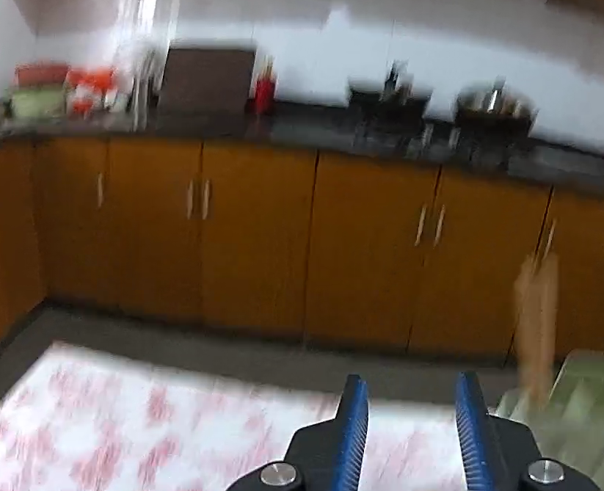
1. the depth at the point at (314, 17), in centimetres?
175.2 cm.
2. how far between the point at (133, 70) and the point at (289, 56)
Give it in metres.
0.715 m.
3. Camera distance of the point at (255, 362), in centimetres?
154.5 cm.
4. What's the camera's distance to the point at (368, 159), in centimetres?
135.4 cm.
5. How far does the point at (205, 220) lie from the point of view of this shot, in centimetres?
150.0 cm.
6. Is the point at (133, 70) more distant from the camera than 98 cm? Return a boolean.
True
